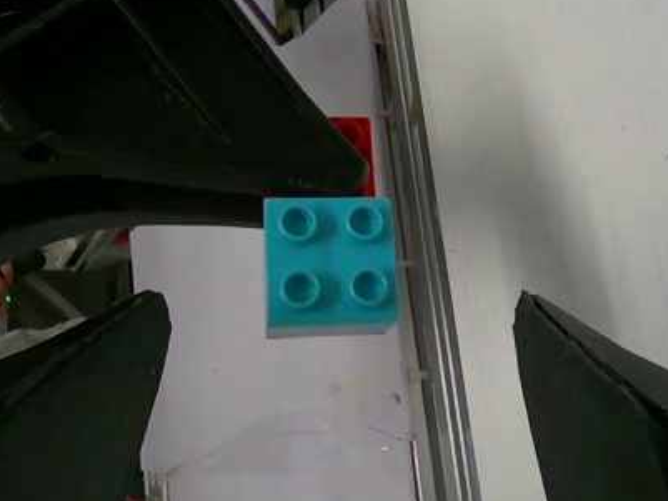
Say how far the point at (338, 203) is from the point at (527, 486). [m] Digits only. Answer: 0.199
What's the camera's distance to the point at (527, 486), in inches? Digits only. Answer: 11.5
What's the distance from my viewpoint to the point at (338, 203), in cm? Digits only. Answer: 15.8
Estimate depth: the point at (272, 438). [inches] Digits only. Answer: 20.6
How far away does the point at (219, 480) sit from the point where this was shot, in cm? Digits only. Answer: 63.2
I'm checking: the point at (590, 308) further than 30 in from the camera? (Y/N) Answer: N
